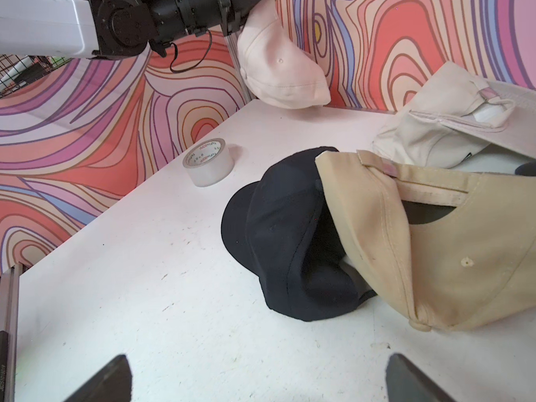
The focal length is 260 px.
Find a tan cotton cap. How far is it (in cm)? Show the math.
Pixel: (467, 268)
Edge pixels: (456, 329), (479, 172)
Span in the image = √((479 − 456)² + (329 − 172)²) = 159 px
Real span ≈ 13.5 cm
Distance = focal length × real span / span in the image = 260 × 13.5 / 159 = 22.1 cm
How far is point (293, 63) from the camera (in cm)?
45.1
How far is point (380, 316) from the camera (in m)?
0.261
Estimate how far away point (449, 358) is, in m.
0.221
